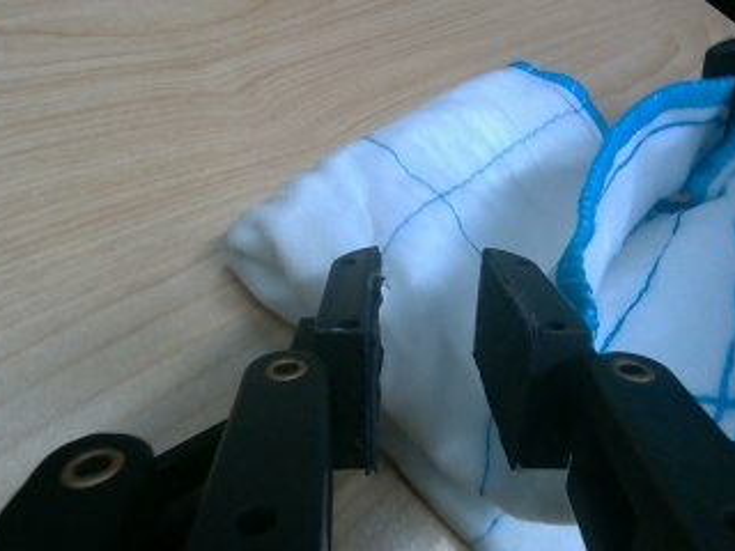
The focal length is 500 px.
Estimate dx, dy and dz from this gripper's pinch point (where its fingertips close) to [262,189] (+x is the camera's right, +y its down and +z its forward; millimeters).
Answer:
(-44, -33, 34)

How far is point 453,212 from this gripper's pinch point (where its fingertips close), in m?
0.025

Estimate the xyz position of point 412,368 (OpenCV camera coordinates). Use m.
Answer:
(0.009, 0.019, 0.102)

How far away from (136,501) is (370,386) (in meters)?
0.035

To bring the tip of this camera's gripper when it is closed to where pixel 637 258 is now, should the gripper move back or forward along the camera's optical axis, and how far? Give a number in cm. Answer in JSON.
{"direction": "forward", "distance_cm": 1.9}

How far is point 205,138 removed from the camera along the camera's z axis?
0.152 metres

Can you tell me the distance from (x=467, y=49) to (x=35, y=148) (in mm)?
171

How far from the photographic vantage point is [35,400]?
10.4cm

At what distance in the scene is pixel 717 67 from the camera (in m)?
0.148

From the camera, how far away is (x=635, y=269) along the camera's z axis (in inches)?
5.14

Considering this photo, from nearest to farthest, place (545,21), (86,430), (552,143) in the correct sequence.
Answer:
(86,430), (552,143), (545,21)

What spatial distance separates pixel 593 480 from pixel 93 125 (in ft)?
0.495

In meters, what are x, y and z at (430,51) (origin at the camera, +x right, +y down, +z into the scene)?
(0.027, -0.095, 0.210)

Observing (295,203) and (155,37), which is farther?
(155,37)

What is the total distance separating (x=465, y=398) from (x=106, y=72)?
14.4 cm

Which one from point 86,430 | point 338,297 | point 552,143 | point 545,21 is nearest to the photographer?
point 338,297

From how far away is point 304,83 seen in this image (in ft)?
0.582

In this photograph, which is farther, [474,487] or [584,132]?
[584,132]

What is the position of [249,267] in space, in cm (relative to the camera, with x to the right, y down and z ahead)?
(-3.0, -0.2, 12.6)

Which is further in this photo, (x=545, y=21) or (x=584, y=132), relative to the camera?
(x=545, y=21)

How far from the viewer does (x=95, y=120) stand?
14.4 cm

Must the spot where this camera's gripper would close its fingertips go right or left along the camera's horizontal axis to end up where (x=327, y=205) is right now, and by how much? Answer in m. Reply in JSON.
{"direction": "left", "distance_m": 0.022}

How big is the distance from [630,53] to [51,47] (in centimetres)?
27.0

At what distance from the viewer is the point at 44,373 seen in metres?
0.107

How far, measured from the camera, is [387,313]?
0.343 ft

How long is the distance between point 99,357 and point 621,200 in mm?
126

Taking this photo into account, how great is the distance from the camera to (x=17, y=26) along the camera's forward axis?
0.510 feet
